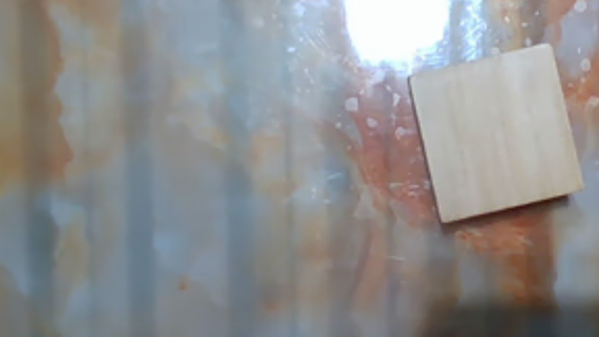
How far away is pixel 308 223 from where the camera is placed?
0.433 meters

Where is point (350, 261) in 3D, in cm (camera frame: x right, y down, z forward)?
(2.3, 4.2, 43.1)

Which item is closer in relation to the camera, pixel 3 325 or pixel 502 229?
pixel 502 229

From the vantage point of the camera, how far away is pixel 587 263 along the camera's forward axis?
417 mm

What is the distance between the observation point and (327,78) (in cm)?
42.9

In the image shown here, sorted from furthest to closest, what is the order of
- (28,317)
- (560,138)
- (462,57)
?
(28,317), (462,57), (560,138)

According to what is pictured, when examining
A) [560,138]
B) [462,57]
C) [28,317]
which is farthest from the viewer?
[28,317]

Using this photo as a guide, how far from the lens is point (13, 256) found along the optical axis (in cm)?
45.1

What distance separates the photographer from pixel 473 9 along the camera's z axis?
419mm

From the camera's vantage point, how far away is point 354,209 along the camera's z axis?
430 millimetres

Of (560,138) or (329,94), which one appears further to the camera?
(329,94)

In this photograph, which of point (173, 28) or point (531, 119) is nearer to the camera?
point (531, 119)

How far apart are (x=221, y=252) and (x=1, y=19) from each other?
145mm

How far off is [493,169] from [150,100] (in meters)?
0.165

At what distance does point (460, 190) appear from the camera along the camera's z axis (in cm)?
36.6

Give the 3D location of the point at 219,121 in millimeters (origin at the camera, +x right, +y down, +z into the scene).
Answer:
(-36, -21, 436)

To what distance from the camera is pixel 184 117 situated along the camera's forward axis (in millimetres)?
438

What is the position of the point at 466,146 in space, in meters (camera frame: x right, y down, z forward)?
(0.066, -0.009, 0.365)

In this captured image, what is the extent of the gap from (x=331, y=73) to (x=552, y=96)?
0.359ft

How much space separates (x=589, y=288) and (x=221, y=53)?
19.9 cm

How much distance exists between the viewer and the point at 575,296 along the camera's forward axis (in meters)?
0.419

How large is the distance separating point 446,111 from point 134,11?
158 mm

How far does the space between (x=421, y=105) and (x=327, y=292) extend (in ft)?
0.363
